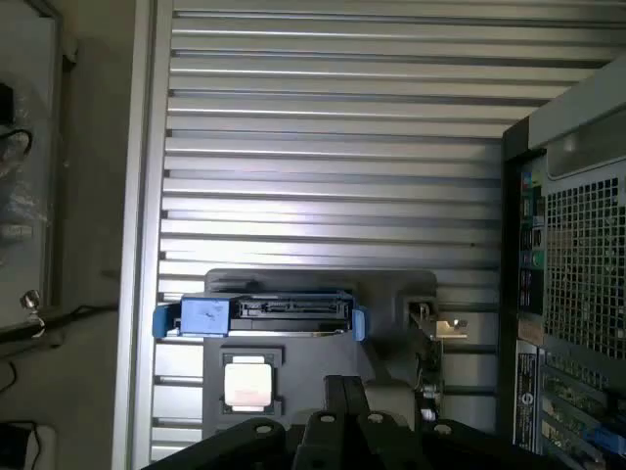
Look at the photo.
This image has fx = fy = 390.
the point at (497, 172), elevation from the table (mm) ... 0
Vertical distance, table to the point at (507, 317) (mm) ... 19
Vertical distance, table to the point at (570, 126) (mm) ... 110
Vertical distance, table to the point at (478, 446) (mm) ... 276
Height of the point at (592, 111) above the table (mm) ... 131
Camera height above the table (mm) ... 372
